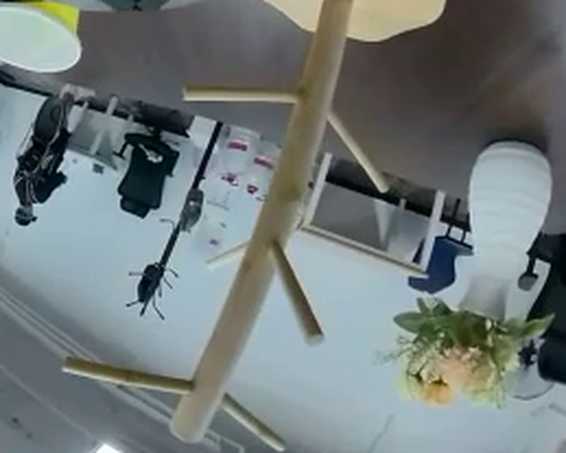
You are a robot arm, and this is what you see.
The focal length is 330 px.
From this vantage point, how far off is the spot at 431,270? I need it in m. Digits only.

2.95

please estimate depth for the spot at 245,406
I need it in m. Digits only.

3.28

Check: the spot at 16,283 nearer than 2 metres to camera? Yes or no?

no

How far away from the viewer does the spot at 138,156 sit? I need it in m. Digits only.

3.08

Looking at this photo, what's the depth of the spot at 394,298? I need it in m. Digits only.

3.37

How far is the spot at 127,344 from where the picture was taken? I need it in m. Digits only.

3.26

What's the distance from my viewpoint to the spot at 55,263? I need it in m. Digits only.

3.25

